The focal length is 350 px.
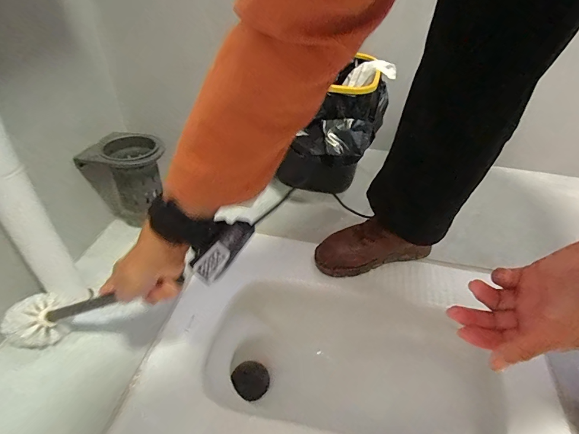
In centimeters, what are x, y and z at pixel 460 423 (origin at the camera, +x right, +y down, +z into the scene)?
(26.7, 32.1, 52.2)

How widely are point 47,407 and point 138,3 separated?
61.0 centimetres

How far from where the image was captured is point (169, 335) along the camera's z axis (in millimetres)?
551

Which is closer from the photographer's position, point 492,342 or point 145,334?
point 492,342

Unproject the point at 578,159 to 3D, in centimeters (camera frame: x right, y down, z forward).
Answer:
(69.0, -13.6, 79.0)

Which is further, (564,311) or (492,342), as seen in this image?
(492,342)

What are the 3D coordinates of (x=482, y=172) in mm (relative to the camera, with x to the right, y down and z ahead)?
(295, -68, 515)

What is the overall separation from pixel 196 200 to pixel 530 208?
81.9cm

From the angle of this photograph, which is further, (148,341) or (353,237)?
(353,237)

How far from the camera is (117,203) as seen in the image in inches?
27.26

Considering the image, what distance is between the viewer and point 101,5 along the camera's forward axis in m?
0.555

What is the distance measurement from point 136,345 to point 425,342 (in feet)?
1.556

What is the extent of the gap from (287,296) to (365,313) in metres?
0.148

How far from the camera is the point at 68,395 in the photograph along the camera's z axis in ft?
1.592

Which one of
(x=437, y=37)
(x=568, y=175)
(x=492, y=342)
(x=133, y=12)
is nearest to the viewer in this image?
(x=492, y=342)

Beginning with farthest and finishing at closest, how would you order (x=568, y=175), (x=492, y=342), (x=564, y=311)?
(x=568, y=175)
(x=492, y=342)
(x=564, y=311)

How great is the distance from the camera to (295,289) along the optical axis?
658mm

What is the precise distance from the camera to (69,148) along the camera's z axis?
0.628 metres

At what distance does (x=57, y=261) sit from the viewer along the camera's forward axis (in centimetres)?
57.9

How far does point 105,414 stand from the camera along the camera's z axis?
468 millimetres

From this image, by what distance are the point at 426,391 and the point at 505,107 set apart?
45.8 centimetres

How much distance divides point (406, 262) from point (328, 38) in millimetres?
539

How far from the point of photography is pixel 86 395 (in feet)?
1.589
